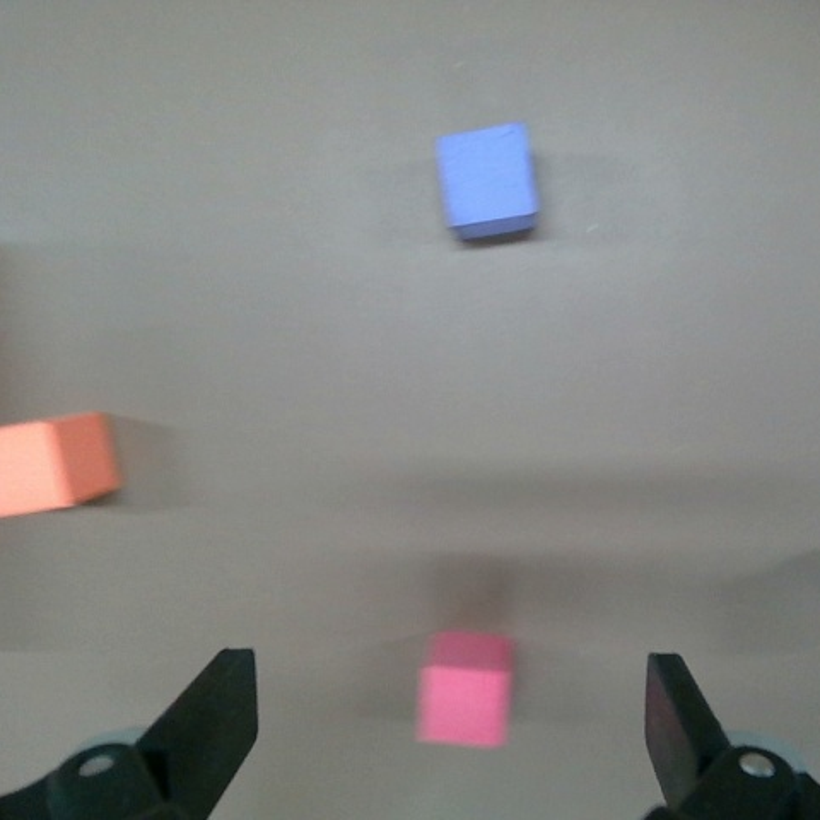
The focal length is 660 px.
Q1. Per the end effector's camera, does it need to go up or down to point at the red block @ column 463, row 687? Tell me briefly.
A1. Should be down.

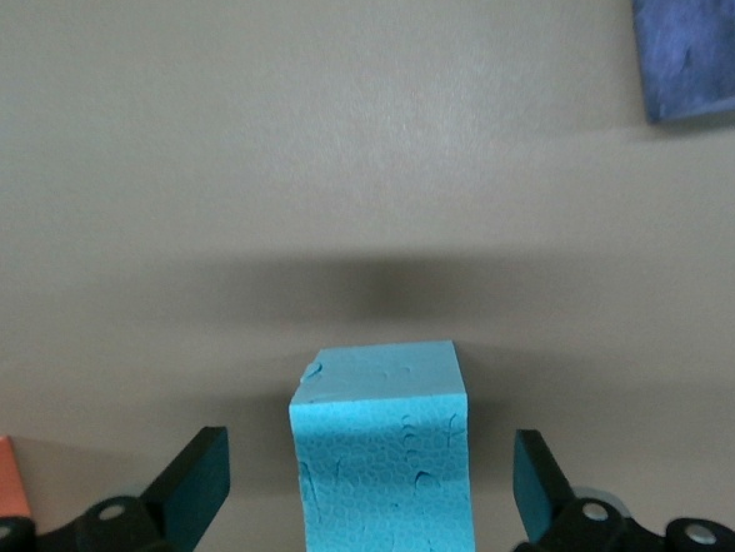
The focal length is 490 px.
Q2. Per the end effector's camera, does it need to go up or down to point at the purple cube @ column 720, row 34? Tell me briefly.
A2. Should be up.

